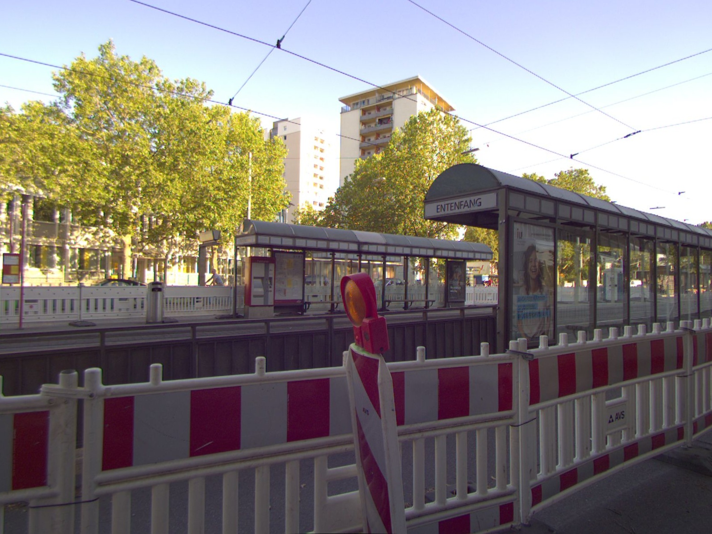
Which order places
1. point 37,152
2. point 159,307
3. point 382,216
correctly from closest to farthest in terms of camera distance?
point 159,307 → point 37,152 → point 382,216

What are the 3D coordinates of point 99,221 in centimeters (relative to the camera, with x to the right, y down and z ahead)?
(-1941, -329, 3277)

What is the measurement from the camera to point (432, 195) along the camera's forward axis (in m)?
7.50

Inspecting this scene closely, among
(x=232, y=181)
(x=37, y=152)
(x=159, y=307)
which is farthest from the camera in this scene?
(x=232, y=181)

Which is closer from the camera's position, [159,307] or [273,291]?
[159,307]

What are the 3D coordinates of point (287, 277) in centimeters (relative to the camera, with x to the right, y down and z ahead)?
(-244, 38, 1559)

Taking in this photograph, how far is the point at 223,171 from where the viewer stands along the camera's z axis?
3296cm

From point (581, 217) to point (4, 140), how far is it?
30083 mm

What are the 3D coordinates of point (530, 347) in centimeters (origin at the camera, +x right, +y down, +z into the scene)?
(268, 119, 681)

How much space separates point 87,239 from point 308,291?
3093cm

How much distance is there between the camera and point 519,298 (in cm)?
667

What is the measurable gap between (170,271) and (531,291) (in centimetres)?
4526

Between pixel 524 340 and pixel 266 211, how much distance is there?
35218 millimetres

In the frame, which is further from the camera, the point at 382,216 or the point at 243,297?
the point at 382,216

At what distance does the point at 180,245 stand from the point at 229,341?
40992mm

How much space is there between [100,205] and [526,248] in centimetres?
3330

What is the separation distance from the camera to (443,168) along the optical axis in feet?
23.8

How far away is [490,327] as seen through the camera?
6.27m

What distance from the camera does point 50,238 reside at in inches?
1396

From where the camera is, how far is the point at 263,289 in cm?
1446

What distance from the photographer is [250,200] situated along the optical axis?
3842cm

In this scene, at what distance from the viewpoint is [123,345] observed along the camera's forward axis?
8.79 metres

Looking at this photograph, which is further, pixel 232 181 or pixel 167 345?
pixel 232 181
